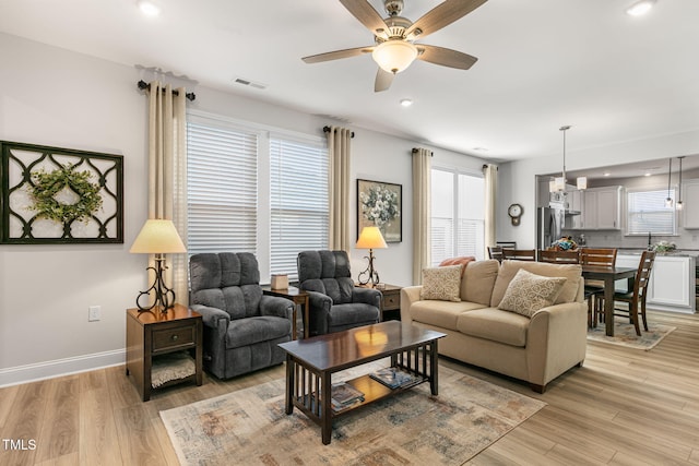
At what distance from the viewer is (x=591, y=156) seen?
6293 millimetres

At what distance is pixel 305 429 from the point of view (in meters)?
2.25

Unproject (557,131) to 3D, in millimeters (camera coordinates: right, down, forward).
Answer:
(3092, -1509, 5379)

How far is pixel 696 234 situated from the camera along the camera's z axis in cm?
725

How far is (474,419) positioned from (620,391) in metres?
1.37

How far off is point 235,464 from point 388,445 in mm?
844

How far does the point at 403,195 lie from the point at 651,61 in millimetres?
3294

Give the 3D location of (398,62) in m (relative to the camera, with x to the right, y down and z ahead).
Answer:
(0.30, -1.07, 2.27)

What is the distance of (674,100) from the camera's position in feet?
13.6

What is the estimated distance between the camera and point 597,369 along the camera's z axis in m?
3.28

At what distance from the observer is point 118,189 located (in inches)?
131

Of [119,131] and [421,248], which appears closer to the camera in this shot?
[119,131]

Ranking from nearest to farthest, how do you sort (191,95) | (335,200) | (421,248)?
(191,95)
(335,200)
(421,248)

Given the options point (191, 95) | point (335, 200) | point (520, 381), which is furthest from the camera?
point (335, 200)

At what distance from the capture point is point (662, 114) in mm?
4578

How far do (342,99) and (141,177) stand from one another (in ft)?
7.48

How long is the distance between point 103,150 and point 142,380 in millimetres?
2068

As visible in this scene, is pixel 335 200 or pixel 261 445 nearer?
pixel 261 445

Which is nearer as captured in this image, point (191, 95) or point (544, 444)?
point (544, 444)

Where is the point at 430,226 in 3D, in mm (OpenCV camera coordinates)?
(1384, -111, 6156)

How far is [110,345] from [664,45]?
17.8 feet

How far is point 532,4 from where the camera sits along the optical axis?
245 centimetres

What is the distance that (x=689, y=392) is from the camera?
2.83 meters
